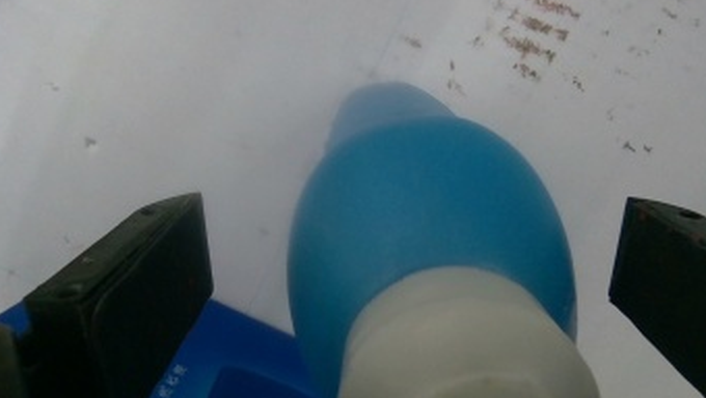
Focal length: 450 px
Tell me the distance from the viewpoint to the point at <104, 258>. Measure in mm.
72 millimetres.
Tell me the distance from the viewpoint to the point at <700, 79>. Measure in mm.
228 millimetres.
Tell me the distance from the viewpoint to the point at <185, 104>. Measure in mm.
236 millimetres.
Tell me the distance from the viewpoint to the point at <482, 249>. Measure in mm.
67 millimetres.
